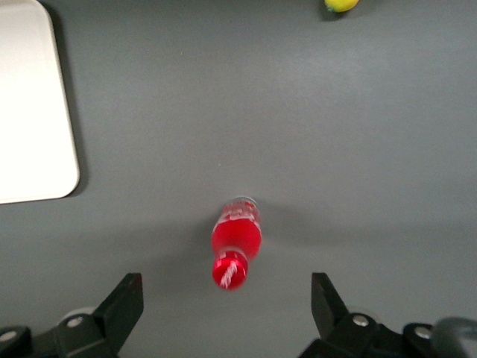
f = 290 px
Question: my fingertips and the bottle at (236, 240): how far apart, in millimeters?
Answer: It measures 106 millimeters.

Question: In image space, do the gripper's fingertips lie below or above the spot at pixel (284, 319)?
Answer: In the shot, the gripper's fingertips are above the spot at pixel (284, 319).

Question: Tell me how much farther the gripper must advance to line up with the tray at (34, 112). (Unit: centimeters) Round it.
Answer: Approx. 25 centimeters.

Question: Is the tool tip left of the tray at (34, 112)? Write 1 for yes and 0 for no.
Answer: 0

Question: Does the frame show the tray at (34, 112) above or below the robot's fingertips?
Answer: In the frame, the tray at (34, 112) is above the robot's fingertips.

